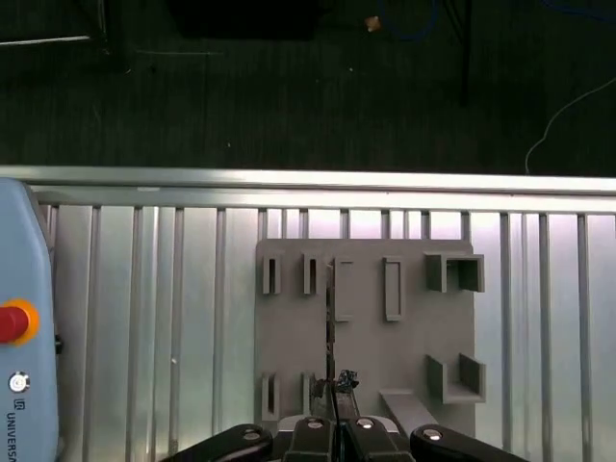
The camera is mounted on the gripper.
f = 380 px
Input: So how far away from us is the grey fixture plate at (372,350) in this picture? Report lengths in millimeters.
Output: 356 millimeters
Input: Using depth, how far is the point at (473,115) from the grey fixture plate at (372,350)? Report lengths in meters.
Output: 1.096 meters
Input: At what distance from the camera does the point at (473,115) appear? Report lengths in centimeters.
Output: 121.2 centimeters
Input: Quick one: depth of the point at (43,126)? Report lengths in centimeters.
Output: 117.0 centimeters
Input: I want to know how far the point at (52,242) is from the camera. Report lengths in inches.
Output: 14.0 inches
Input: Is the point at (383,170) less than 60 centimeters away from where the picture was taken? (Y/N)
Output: N
